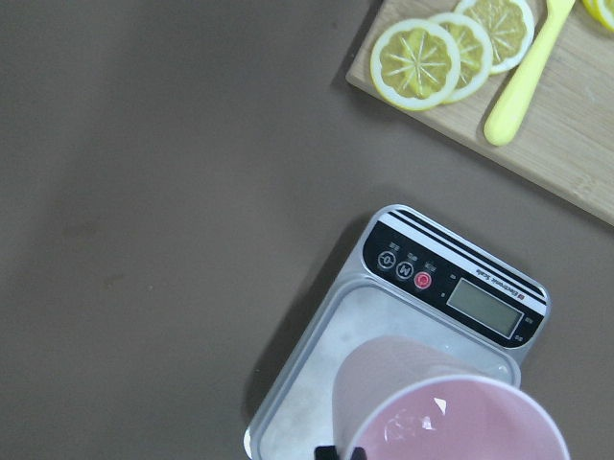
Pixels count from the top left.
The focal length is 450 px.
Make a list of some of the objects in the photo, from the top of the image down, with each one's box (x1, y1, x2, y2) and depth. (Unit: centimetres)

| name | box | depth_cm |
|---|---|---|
| wooden cutting board | [346, 0, 614, 224] | 31.4 |
| yellow plastic utensil | [484, 0, 575, 146] | 29.9 |
| lemon slice | [455, 0, 534, 74] | 30.0 |
| lemon slice | [430, 12, 493, 103] | 29.3 |
| lemon slice | [370, 19, 460, 110] | 29.1 |
| silver electronic scale | [244, 205, 551, 460] | 30.3 |

